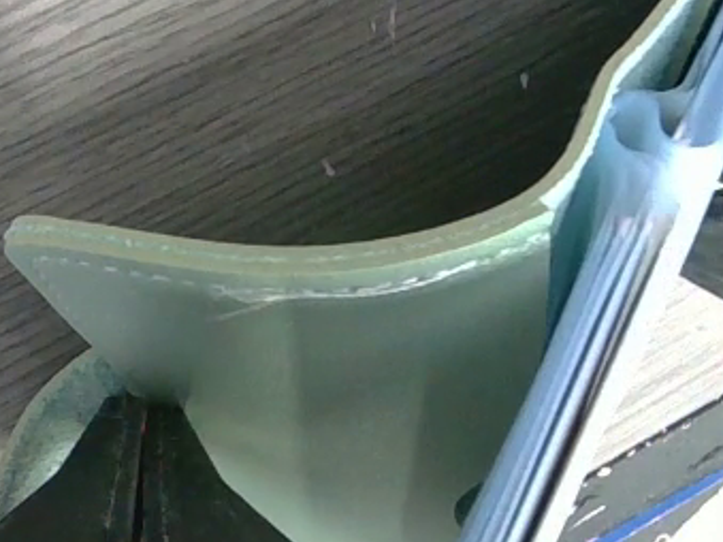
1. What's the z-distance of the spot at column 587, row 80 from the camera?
6.3 in.
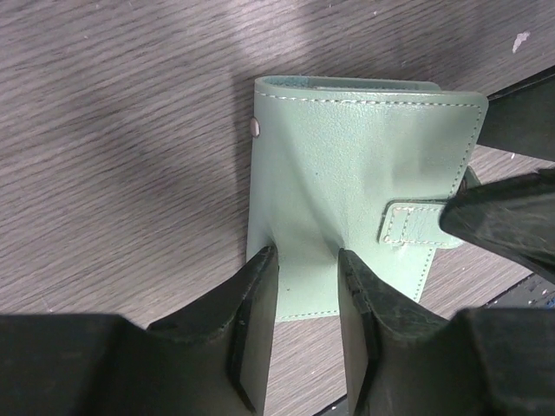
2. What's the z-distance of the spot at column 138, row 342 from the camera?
1.5 in.
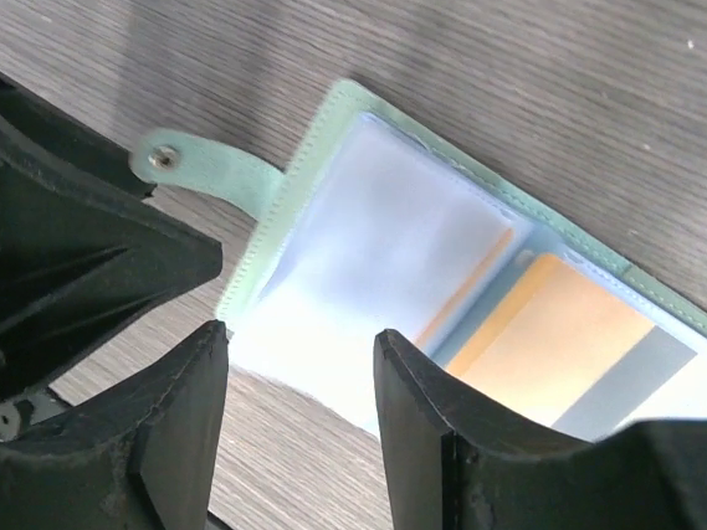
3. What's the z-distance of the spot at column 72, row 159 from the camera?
6.9 in.
